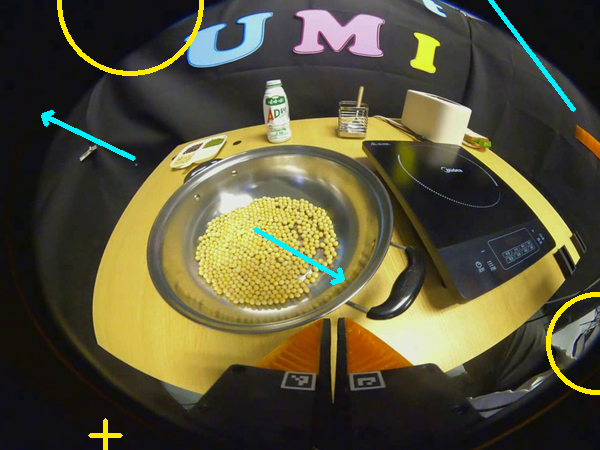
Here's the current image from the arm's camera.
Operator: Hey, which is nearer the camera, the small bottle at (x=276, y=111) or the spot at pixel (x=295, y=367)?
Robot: spot at pixel (x=295, y=367)
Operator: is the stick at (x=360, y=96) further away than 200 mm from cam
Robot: Yep
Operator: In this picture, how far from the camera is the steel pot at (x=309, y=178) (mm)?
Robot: 292
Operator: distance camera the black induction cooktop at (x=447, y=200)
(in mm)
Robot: 215
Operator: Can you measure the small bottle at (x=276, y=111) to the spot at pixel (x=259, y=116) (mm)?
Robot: 323
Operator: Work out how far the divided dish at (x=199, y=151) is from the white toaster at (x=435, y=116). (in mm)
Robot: 653
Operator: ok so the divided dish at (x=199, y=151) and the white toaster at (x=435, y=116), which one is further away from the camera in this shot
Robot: divided dish
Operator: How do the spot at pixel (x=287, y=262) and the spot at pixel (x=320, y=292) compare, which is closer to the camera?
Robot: spot at pixel (x=320, y=292)
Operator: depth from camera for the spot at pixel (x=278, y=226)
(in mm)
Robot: 261
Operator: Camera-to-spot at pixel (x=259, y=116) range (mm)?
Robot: 671
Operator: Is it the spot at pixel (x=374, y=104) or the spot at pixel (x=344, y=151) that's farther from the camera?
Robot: spot at pixel (x=374, y=104)
